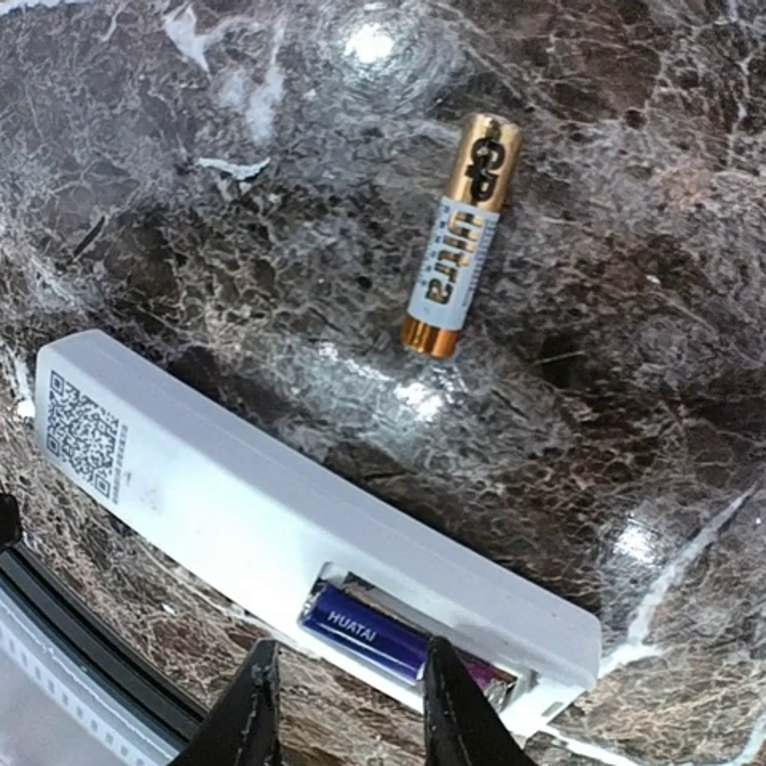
The battery at (471, 203), relative to the gripper: left side or right side?

right

How much does the wrist need to advance for the fingertips to be even with the battery at (471, 203), in inches? A rough figure will do. Leave out the unit.

1

